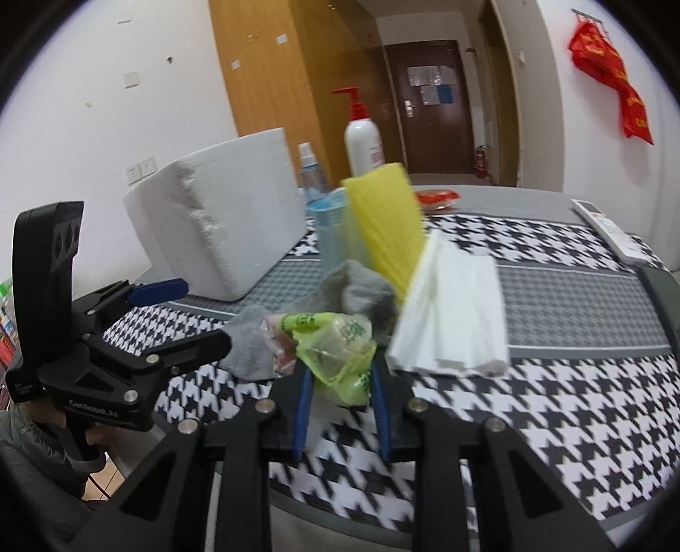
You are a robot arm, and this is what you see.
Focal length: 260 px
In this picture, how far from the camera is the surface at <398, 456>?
2.5 inches
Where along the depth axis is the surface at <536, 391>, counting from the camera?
4.6 inches
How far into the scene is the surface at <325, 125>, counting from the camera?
50.9 inches
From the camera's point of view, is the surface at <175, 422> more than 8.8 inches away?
no
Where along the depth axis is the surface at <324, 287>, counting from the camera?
7.1 inches
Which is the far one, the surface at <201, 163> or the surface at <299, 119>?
the surface at <299, 119>
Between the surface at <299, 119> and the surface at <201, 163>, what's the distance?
52.9 inches
